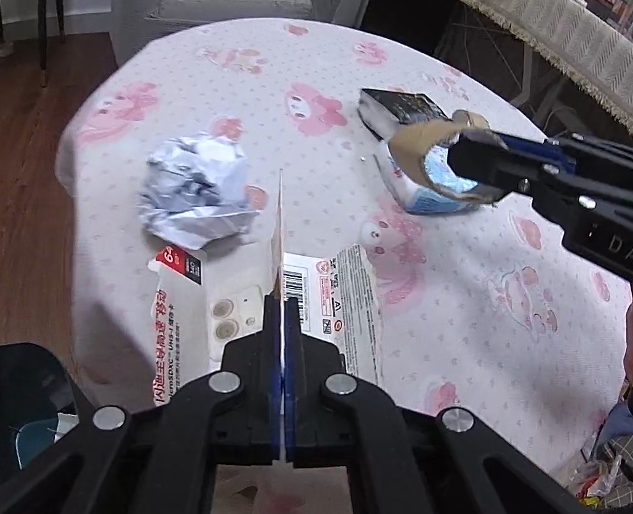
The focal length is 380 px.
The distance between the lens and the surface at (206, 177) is 0.149 m.
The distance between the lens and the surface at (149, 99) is 0.224 m.
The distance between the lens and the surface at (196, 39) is 0.296 m.
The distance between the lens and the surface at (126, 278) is 0.149 m.
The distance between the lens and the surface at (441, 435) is 0.066 m.
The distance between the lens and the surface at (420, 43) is 1.528 m.
